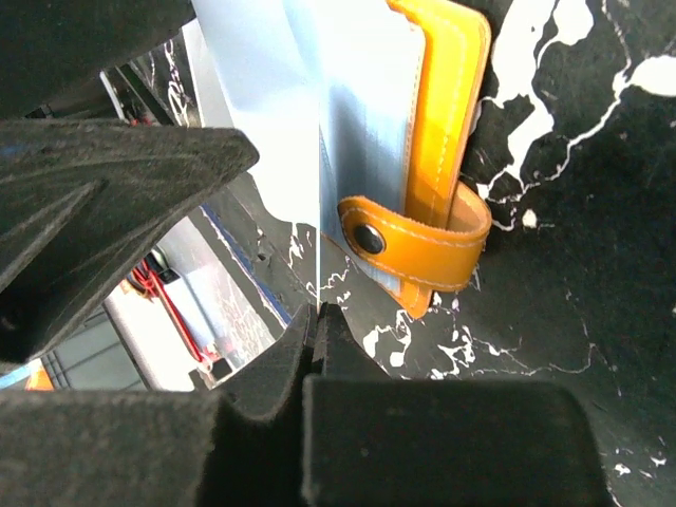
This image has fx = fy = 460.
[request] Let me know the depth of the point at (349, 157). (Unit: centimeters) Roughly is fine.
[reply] 14
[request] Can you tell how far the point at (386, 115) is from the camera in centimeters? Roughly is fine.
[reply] 12
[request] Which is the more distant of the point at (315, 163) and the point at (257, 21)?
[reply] point at (315, 163)
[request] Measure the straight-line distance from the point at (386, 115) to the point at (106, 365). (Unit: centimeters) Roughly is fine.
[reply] 237
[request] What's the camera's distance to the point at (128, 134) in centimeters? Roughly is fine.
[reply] 9
